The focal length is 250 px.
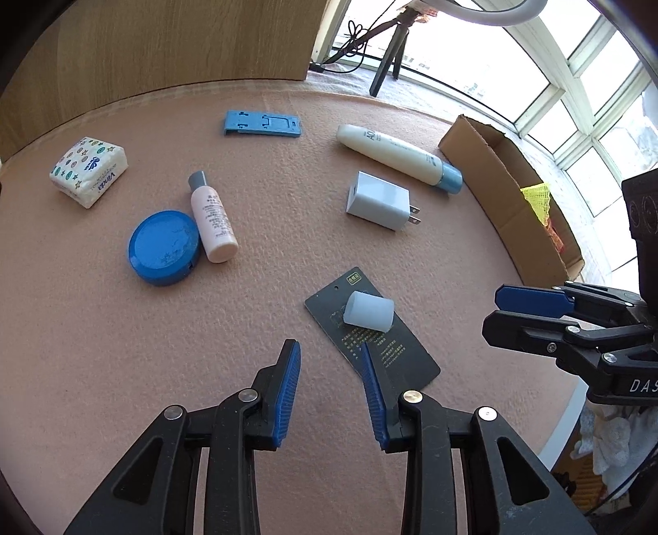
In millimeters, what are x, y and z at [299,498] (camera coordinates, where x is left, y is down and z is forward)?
(18, 127, 106)

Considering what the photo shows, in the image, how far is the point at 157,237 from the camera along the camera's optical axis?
0.421 feet

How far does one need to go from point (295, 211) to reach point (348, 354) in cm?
10.9

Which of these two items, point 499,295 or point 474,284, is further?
point 474,284

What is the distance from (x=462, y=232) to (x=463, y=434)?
0.741 ft

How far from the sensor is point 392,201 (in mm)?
186

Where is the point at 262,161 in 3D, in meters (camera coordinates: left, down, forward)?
(0.058, -0.101, 0.194)

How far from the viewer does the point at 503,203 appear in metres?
0.242

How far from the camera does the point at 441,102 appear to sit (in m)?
0.448

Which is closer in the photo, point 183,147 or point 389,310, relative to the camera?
point 389,310

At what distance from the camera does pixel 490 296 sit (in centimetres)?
21.6

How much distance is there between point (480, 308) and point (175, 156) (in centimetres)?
30.7

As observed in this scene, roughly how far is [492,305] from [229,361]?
0.232 m

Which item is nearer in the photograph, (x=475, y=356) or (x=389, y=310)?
(x=389, y=310)

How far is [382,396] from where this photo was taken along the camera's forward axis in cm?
8.1

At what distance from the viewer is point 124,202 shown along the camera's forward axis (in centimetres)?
14.1

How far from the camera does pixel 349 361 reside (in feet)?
0.491

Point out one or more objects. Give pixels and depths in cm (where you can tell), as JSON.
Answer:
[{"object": "small white cylinder", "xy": [368, 311], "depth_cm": 15.3}, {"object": "pink felt tabletop", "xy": [288, 255], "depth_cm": 16.7}, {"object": "small pink bottle", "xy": [212, 222], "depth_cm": 13.8}, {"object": "black card", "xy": [372, 338]}]
